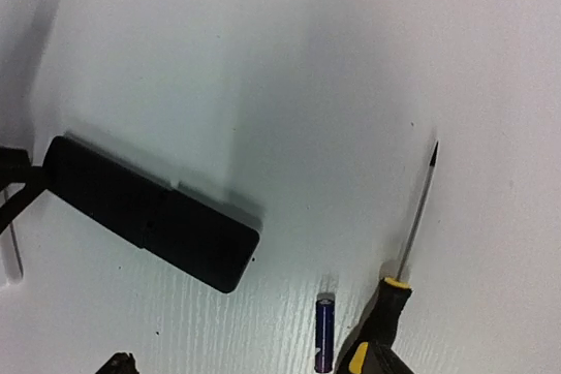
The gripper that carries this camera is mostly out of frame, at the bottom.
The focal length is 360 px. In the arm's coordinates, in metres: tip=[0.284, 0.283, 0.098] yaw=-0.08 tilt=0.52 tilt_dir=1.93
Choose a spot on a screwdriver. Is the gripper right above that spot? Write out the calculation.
Screwdriver: pixel (378, 328)
Going straight down, the gripper lands at: (290, 285)
Error right in the picture ~ 0.049 m
Error up in the picture ~ -0.018 m
Picture right, in the arm's axes = (cos(yaw), sin(yaw)) = (cos(-0.08), sin(-0.08)) = (0.997, -0.080)
Picture up, in the arm's axes = (-sin(yaw), cos(yaw)) = (0.080, 0.997)
Move = error right * picture right + error up * picture up = 0.049 * (0.997, -0.080) + (-0.018) * (0.080, 0.997) = (0.047, -0.022) m
New position = tip + move = (0.284, 0.283) + (0.047, -0.022) = (0.331, 0.261) m
Length of the move = sqrt(0.047**2 + (-0.022)**2) = 0.052 m
Lined up (within 0.02 m)? 0.052 >= 0.02, so no
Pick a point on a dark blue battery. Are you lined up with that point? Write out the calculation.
Dark blue battery: pixel (325, 304)
Going straight down, the gripper lands at: (290, 285)
Error right in the picture ~ 0.021 m
Error up in the picture ~ -0.007 m
Picture right, in the arm's axes = (cos(yaw), sin(yaw)) = (cos(-0.08), sin(-0.08)) = (0.997, -0.080)
Picture up, in the arm's axes = (-sin(yaw), cos(yaw)) = (0.080, 0.997)
Move = error right * picture right + error up * picture up = 0.021 * (0.997, -0.080) + (-0.007) * (0.080, 0.997) = (0.020, -0.009) m
New position = tip + move = (0.284, 0.283) + (0.020, -0.009) = (0.304, 0.274) m
Length of the move = sqrt(0.020**2 + (-0.009)**2) = 0.022 m
Lined up (within 0.02 m)? 0.022 >= 0.02, so no
